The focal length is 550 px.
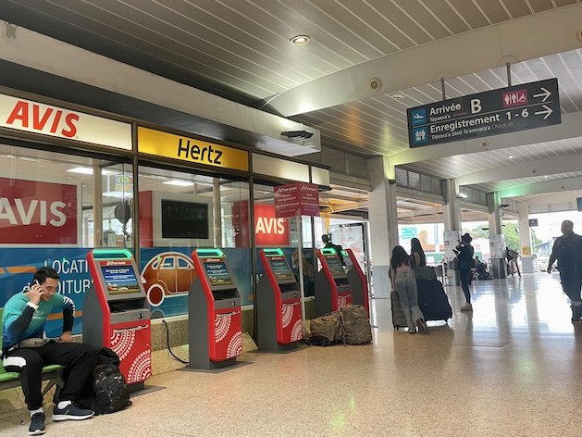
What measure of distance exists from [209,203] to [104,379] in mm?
3330

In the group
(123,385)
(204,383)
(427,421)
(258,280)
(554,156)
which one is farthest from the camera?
(554,156)

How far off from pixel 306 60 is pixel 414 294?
3.57 meters

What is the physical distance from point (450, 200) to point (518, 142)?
6136 millimetres

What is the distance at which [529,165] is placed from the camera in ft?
52.1

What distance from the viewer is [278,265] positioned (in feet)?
23.5

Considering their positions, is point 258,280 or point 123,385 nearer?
point 123,385

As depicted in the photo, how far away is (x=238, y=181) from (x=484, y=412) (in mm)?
4787

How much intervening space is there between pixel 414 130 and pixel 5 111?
4738 mm

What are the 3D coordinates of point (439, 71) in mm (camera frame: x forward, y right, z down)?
(6373, 1723, -1697)

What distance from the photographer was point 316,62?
6822 millimetres

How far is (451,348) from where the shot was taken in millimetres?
6403

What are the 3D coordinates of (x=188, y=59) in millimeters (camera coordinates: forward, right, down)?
(6450, -1205, -1863)

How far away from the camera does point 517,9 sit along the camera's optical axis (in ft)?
18.6

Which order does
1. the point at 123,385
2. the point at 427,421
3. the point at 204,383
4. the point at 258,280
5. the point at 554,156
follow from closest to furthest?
the point at 427,421, the point at 123,385, the point at 204,383, the point at 258,280, the point at 554,156

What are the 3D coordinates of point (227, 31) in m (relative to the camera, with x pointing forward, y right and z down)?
(5.72, -0.66, -1.95)

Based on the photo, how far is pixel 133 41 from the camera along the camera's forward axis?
5853 mm

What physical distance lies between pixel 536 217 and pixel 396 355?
2696cm

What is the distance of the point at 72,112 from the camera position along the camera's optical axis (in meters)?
5.40

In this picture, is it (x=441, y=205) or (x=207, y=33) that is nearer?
(x=207, y=33)

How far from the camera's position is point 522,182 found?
2048cm

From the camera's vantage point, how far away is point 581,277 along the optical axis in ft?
27.1

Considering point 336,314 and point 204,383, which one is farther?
point 336,314
